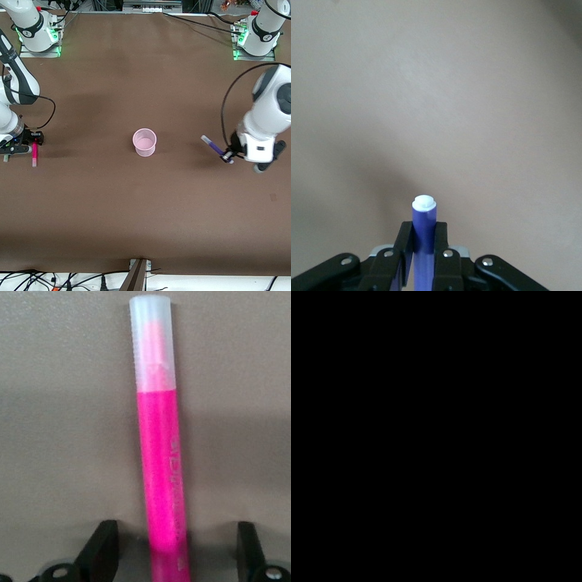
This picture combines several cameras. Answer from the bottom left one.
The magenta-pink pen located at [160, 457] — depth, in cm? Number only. 13.8
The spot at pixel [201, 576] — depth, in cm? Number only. 15.6
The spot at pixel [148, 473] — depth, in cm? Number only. 14.2
